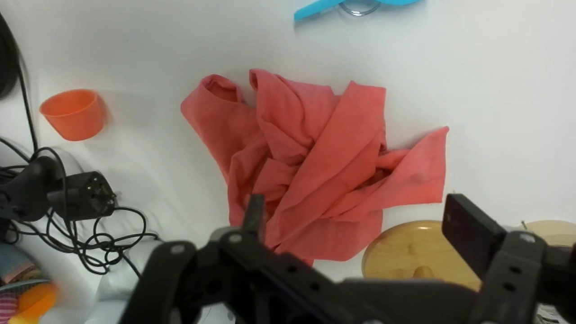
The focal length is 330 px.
From this photo, how wide is the orange cup?
[a] 10.1 cm
[b] 6.1 cm
b
What's the distance to the shirt from the camera position?
[a] 32.7 cm
[b] 16.1 cm
[c] 66.3 cm
[d] 7.9 cm
a
